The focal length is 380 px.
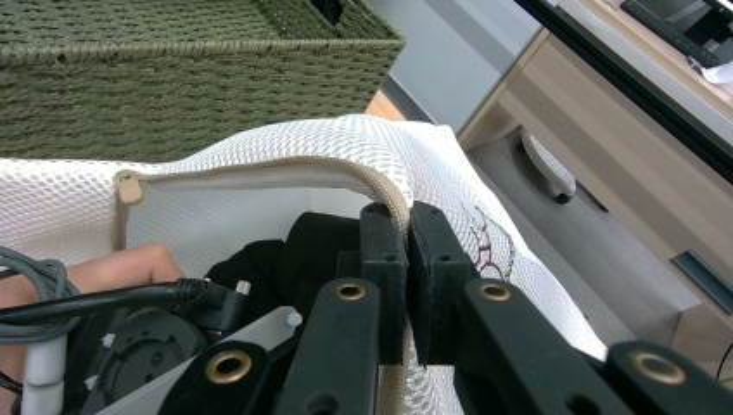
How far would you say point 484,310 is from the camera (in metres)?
0.06

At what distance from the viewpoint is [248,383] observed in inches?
2.05

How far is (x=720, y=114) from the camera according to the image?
878 mm

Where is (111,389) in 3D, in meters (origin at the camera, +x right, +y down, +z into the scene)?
(-0.084, 0.060, 0.123)

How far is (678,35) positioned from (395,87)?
0.98 metres

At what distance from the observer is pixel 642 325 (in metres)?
1.46

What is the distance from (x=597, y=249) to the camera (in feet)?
5.42

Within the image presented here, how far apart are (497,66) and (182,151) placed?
4.260ft

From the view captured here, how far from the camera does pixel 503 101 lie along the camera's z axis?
1.41 m

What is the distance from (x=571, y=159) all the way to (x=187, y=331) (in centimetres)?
141.7

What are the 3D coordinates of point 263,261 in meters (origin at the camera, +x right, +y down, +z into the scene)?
(-0.062, 0.033, 0.229)

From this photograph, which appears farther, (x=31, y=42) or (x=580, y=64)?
(x=580, y=64)

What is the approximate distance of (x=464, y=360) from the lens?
0.07m

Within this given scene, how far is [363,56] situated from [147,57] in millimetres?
194

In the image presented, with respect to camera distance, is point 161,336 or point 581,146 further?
point 581,146

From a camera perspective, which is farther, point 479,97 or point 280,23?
point 479,97

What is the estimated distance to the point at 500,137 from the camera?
1.89m

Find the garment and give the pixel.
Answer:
(296, 251)
